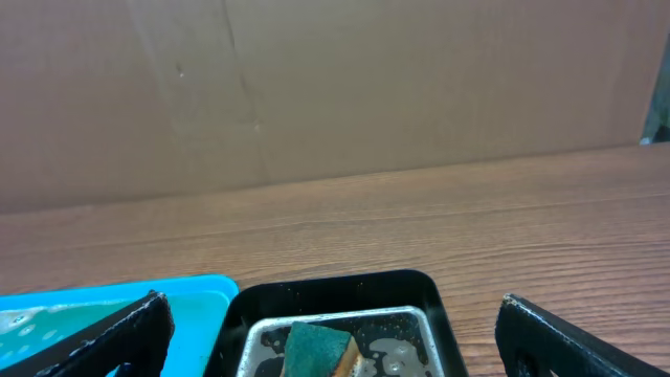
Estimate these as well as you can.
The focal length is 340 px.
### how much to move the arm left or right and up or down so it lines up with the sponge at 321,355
left: 8 millimeters; down: 153 millimeters

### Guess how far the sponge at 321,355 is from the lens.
259 millimeters

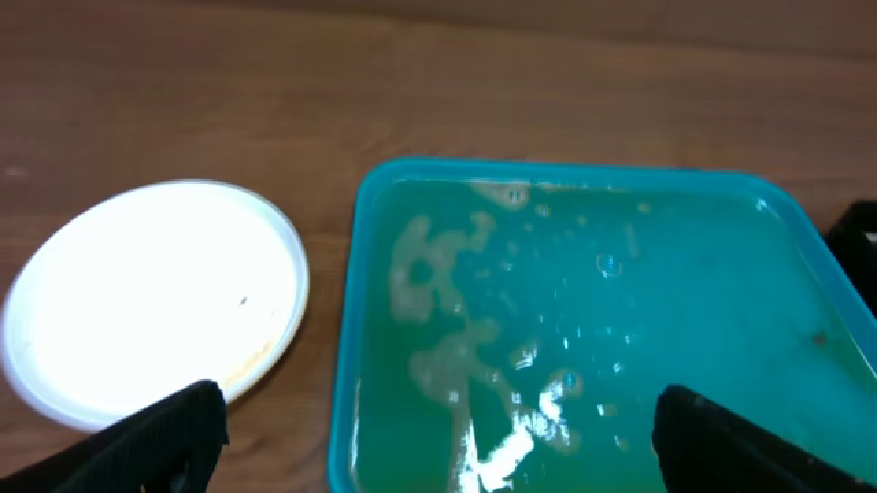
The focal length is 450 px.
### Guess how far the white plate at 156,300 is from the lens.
317 millimeters

